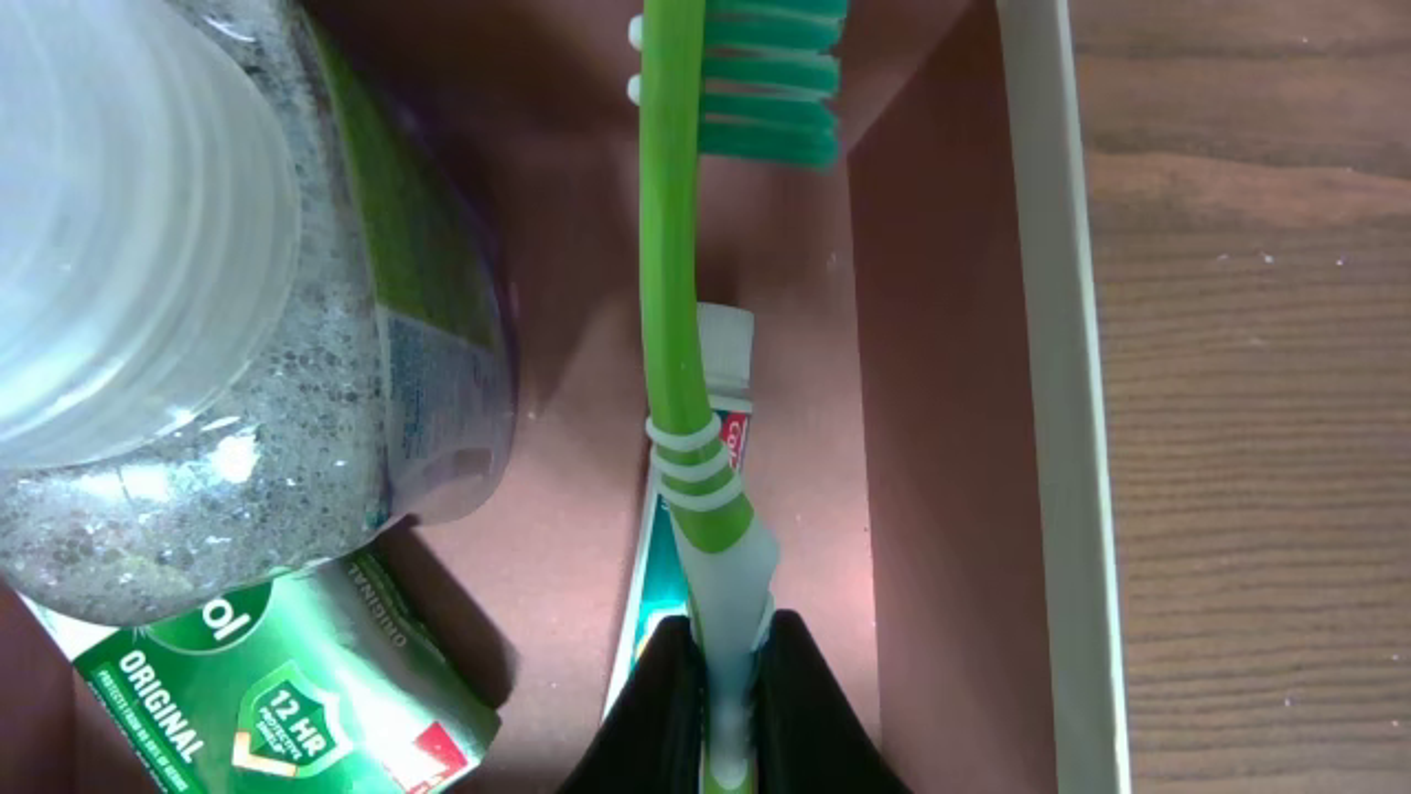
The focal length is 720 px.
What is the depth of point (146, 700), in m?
0.133
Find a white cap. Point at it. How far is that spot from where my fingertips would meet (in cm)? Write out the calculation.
Where the fingertips would meet: at (703, 652), depth ~ 9.5 cm
White cap: at (722, 320), depth ~ 16.9 cm
Ahead = object depth - fingertip depth = 16.9 - 9.5 = 7.4 cm
Right of the fingertips ~ 0.4 cm
Down from the fingertips ~ -5.2 cm
Distance = sqrt(ahead**2 + right**2 + down**2) = sqrt(7.4**2 + 0.4**2 + (-5.2)**2) = 9.1 cm
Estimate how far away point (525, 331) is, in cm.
17.1
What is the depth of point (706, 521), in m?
0.083
